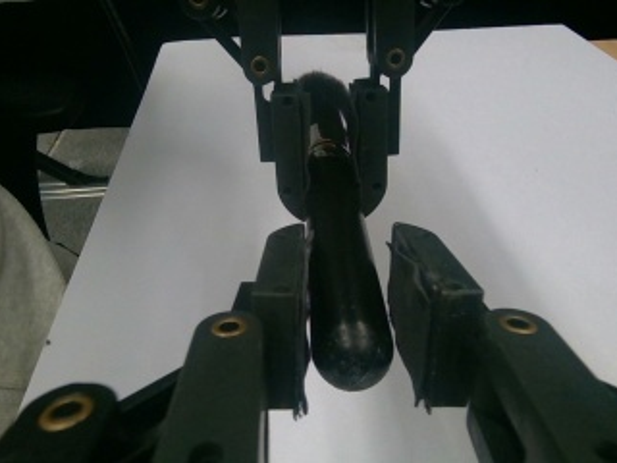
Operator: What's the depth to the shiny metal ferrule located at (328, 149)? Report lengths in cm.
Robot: Looks like 13.8 centimetres.
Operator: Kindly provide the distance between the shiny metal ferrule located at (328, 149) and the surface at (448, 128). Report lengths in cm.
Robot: My estimate is 24.8 centimetres.
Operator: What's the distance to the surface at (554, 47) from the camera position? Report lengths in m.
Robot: Depth: 0.475 metres.
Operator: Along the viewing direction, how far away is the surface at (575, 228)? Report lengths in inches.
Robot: Somewhere near 10.4 inches.
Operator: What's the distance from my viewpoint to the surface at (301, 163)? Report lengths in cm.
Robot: Roughly 12.2 centimetres from the viewpoint.
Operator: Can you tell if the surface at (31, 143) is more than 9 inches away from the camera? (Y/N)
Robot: Y
